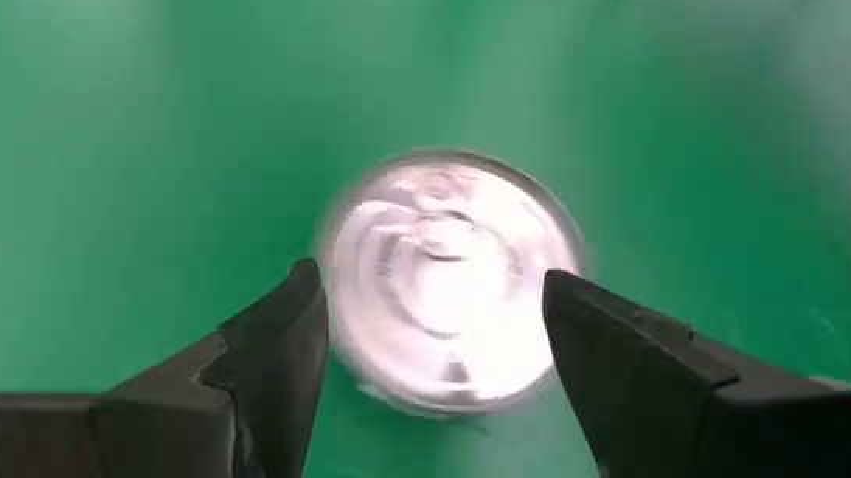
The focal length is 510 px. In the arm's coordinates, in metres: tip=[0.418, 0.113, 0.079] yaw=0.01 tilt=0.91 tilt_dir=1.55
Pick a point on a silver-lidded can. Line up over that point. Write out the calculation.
Silver-lidded can: pixel (420, 332)
Going straight down, the gripper lands at: (414, 366)
Error right in the picture ~ 0.002 m
Error up in the picture ~ 0.012 m
Picture right, in the arm's axes = (cos(yaw), sin(yaw)) = (cos(0.01), sin(0.01)) = (1.000, 0.010)
Picture up, in the arm's axes = (-sin(yaw), cos(yaw)) = (-0.010, 1.000)
Move = error right * picture right + error up * picture up = 0.002 * (1.000, 0.010) + 0.012 * (-0.010, 1.000) = (0.002, 0.012) m
Goal = tip + move = (0.418, 0.113) + (0.002, 0.012) = (0.420, 0.125) m
Distance to move = sqrt(0.002**2 + 0.012**2) = 0.012 m
Already lined up (within 0.02 m)? 0.012 < 0.02, so yes
